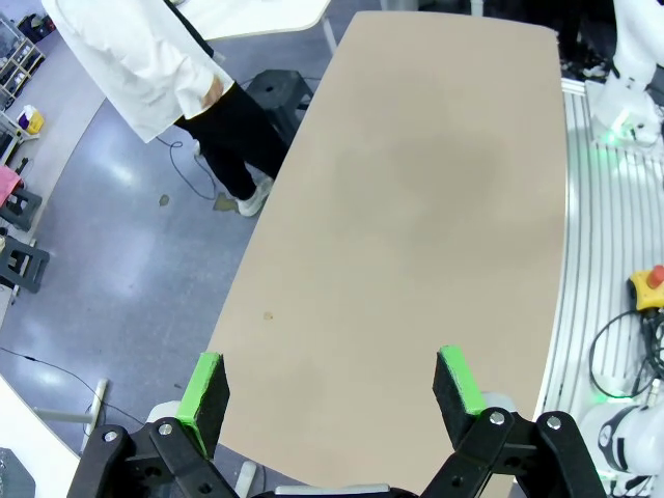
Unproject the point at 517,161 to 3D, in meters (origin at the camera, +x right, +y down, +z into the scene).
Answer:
(0.373, -0.188, 0.672)

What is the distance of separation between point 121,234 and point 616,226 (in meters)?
2.475

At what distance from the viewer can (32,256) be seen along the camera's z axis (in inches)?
88.49

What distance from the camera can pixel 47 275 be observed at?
227.7 cm

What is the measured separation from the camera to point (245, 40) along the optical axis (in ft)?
8.507

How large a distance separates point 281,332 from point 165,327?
1.390 m

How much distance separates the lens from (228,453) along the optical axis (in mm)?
1473

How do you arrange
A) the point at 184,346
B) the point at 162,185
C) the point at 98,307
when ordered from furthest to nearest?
the point at 162,185, the point at 98,307, the point at 184,346

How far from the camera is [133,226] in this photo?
2.145 meters

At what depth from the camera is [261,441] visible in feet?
1.973

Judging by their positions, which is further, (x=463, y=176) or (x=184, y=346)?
(x=184, y=346)

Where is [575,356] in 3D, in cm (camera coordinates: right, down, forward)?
(49.8, 20.5, 63.3)

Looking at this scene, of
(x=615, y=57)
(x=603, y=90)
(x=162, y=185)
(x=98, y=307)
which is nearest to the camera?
(x=615, y=57)

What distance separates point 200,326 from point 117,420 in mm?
759

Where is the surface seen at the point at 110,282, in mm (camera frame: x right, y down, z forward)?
(-1344, 166, 2034)

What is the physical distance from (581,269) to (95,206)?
2825 mm

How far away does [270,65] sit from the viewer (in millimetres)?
2365

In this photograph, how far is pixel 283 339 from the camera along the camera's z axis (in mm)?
664

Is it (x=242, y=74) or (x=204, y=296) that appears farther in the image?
(x=242, y=74)

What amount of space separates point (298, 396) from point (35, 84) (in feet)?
20.742

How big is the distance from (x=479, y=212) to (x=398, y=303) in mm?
228

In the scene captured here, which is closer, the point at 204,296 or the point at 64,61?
the point at 204,296

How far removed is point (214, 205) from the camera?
200.5 cm
